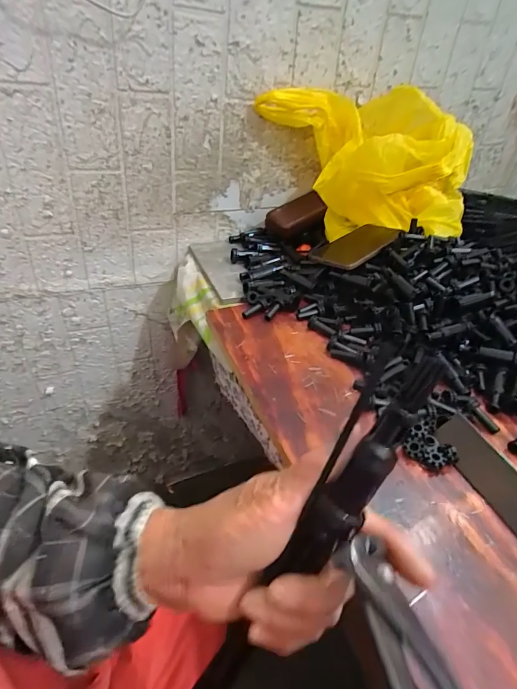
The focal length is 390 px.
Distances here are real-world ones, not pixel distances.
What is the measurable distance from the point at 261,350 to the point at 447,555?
0.28 metres

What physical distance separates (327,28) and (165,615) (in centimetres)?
80.8

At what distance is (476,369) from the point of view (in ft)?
1.54

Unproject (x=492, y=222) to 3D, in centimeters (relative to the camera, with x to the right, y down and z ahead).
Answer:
(45.4, -23.6, 76.2)

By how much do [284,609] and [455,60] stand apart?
878mm

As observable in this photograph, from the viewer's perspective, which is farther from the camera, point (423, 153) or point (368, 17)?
point (368, 17)

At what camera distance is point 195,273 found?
660 millimetres

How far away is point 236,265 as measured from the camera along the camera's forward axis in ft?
2.19

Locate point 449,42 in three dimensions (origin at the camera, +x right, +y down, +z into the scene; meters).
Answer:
(0.327, -0.516, 0.672)

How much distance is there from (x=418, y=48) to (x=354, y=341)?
532 millimetres

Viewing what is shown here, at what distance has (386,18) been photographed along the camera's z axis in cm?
60.3

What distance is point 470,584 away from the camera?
29.0cm

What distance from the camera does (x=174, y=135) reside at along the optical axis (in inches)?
24.20

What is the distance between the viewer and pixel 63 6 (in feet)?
1.59

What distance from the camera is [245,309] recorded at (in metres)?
0.55

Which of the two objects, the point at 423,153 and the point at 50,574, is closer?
the point at 50,574

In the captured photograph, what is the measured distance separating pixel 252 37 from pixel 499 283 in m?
0.48

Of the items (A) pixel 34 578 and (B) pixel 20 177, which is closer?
(A) pixel 34 578

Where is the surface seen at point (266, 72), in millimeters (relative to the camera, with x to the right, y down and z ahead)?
(12, -411, 594)

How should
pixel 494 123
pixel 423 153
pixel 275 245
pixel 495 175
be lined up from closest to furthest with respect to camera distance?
1. pixel 423 153
2. pixel 275 245
3. pixel 494 123
4. pixel 495 175

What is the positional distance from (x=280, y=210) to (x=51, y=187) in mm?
366

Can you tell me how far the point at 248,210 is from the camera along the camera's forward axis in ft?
2.42

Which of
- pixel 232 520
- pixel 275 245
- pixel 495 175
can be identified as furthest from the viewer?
pixel 495 175
